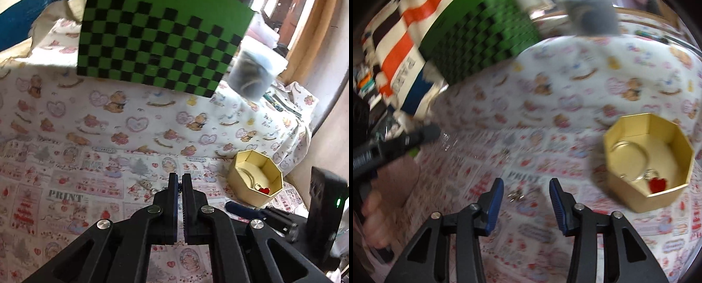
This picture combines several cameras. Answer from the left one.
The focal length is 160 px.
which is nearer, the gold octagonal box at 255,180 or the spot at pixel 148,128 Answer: the spot at pixel 148,128
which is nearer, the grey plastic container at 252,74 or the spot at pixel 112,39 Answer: the spot at pixel 112,39
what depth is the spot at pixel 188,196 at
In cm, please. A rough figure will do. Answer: ~9 cm
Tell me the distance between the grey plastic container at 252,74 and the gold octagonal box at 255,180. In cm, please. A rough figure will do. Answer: ~22 cm
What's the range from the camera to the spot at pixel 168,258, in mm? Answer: ~167 mm
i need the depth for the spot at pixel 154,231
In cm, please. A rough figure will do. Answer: ~7 cm
